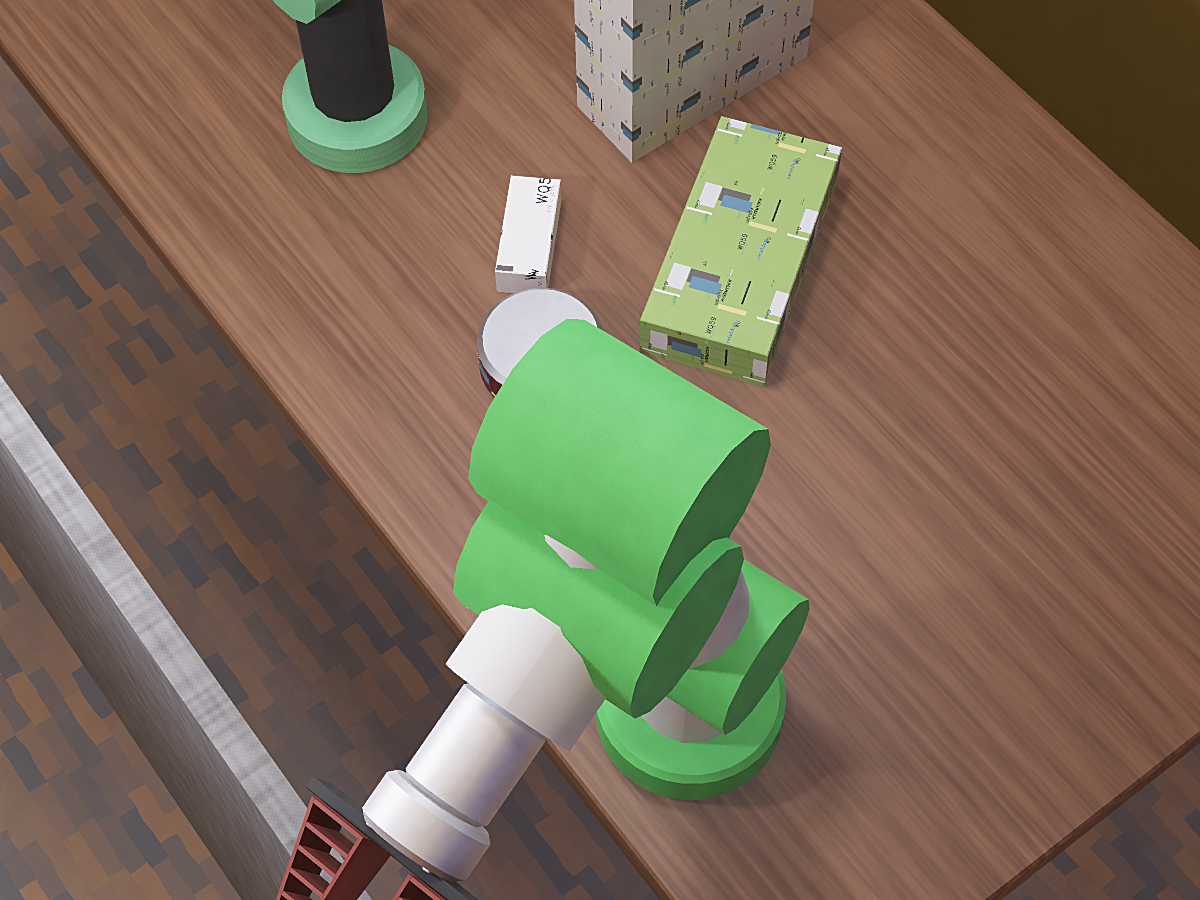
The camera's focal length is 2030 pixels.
1. So how far away from us is the surface at <369, 456> in this picture? I need it in m. A rough figure will do. Answer in a sentence.
By my estimate, the surface at <369, 456> is 1.3 m from the camera.
2. Need to know the nearer one: the box at <528, 234> or the surface at <747, 689>. Answer in a sentence.
Depth-wise, of the box at <528, 234> and the surface at <747, 689>, the nearer is the surface at <747, 689>.
3. Who's farther from the camera here, the surface at <730, 200> or the surface at <1021, 47>? Answer in a sentence.
For the surface at <730, 200> versus the surface at <1021, 47>, the deeper object is the surface at <1021, 47>.
4. Length of the straight line joining the surface at <369, 456> and the surface at <730, 200>? I need it in m. A rough figure will do. Answer in a sentence.
distance from the surface at <369, 456> to the surface at <730, 200> is roughly 0.3 m
5. what is distance of the surface at <826, 158> to the camera
I need it in m. A rough figure will do. Answer in a sentence.
The camera sees the surface at <826, 158> at a depth of 1.4 m.
6. From where this photo was taken, how far away is the surface at <1005, 898>? I need it in m. A rough figure will do. Answer in a sentence.
Measured from the camera, the surface at <1005, 898> is 1.9 m away.
